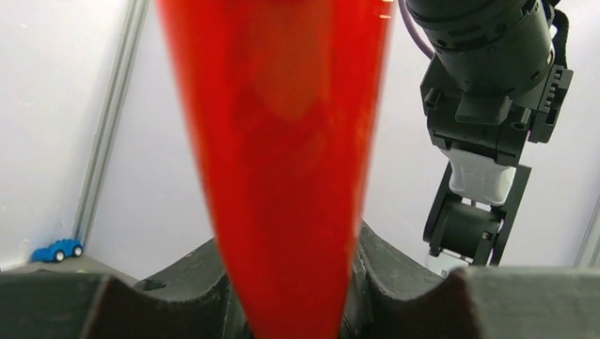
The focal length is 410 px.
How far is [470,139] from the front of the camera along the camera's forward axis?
0.906 ft

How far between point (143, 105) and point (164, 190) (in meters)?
0.201

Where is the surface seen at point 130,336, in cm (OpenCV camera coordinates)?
(-1.9, 1.9, 4.5)

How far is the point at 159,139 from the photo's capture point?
3.033 ft

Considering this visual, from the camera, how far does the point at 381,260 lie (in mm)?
91

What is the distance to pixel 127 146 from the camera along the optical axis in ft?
3.118

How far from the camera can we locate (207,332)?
66 millimetres

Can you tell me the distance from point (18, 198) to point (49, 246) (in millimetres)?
145

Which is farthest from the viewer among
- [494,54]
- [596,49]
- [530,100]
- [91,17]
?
[91,17]

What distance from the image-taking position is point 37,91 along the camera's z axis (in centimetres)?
77.4

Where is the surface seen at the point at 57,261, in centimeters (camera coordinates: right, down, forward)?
(-52.1, 19.8, 88.1)

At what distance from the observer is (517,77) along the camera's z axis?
0.220 metres

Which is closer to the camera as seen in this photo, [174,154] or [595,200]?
[595,200]

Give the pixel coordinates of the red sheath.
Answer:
[284, 171]

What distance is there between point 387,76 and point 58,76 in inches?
25.59

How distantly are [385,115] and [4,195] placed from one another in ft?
2.435

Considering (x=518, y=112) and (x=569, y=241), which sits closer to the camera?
(x=518, y=112)

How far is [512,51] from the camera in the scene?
0.201 meters
